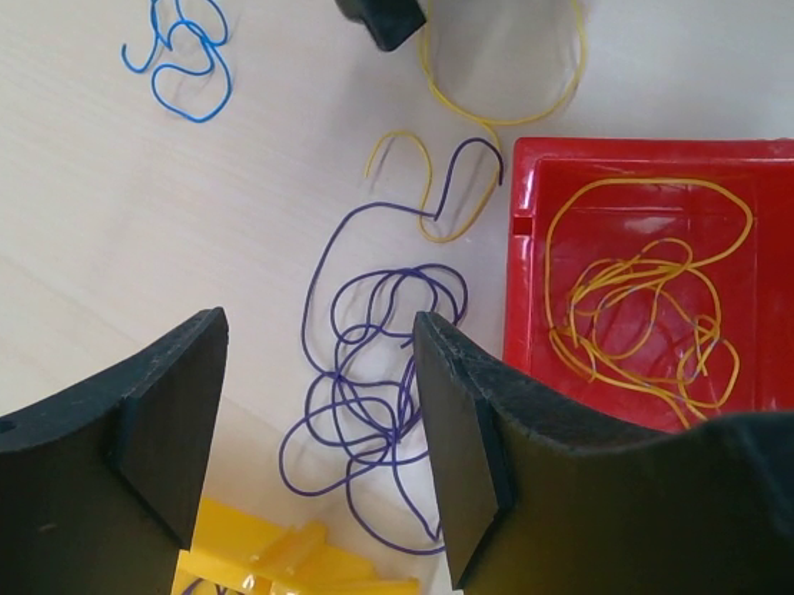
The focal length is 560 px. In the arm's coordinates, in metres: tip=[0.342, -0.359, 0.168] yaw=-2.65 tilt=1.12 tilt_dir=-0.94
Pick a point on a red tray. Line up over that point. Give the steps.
Red tray: pixel (611, 222)
Spot straight below the gripper: (409, 347)
Offset right in the image ≈ 0.100 m
Offset up in the image ≈ 0.055 m
Image right, in the arm's axes = (cos(yaw), sin(yaw)) = (cos(-2.65), sin(-2.65)) = (-0.882, -0.472)
Image up, in the arm's axes = (-sin(yaw), cos(yaw)) = (0.472, -0.882)
Move = offset right × image right + offset up × image up = 0.100 × (-0.882, -0.472) + 0.055 × (0.472, -0.882) = (-0.062, -0.096) m
Goal = tip + move = (0.342, -0.359) + (-0.062, -0.096) = (0.280, -0.455) m
Length of the move = √((-0.062)² + (-0.096)²) = 0.114 m
Lined up before moving (within 0.02 m)? 0.114 ≥ 0.02, so no
